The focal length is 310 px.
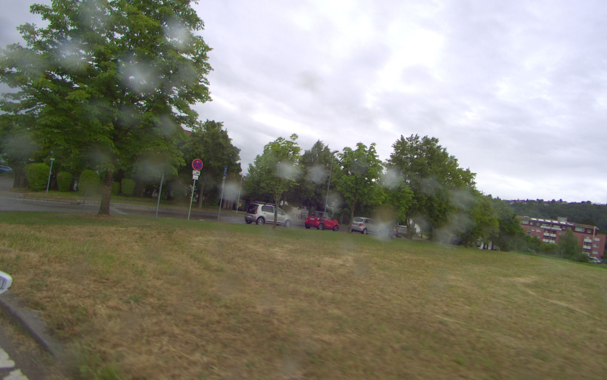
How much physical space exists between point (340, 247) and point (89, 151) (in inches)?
461

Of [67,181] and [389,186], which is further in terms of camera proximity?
[389,186]

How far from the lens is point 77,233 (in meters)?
7.94

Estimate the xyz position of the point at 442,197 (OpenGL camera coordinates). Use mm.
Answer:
(13127, 130, -29861)

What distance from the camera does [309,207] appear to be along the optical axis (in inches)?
1714

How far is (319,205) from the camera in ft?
142

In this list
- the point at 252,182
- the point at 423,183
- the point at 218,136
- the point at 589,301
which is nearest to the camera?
the point at 589,301

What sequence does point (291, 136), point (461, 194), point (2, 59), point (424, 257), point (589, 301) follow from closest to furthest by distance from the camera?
point (589, 301) → point (2, 59) → point (424, 257) → point (291, 136) → point (461, 194)

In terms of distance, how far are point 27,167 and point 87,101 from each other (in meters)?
23.4

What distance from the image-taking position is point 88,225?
32.3 feet

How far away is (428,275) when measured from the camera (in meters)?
9.52

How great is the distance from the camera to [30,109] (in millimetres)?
10509

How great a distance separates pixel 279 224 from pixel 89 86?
14606mm

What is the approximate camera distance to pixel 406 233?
35.2m

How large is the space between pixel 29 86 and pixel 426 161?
91.7 ft

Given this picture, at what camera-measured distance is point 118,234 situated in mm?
8544

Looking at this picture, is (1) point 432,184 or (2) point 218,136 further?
(1) point 432,184

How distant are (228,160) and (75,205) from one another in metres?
10.9

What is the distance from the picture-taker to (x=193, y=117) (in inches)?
466

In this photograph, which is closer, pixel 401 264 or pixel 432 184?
pixel 401 264

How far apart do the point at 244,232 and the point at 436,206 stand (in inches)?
833

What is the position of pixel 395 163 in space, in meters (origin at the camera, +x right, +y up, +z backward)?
(9.12, 3.34, -31.23)

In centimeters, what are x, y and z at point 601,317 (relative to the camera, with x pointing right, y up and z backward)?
(673, -258, -707)
